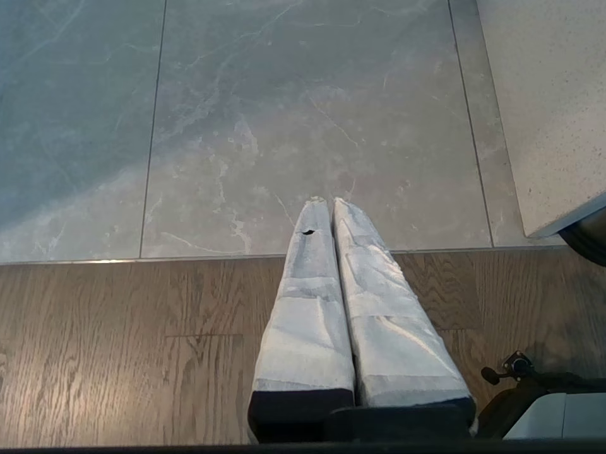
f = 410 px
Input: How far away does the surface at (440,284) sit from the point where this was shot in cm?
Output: 69.0
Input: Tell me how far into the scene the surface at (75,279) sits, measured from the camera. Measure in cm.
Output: 68.7
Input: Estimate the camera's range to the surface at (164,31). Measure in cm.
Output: 86.9
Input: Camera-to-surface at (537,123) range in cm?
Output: 66.8
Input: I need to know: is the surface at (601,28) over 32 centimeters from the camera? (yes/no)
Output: Yes.
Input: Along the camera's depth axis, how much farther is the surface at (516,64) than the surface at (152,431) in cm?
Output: 12.0
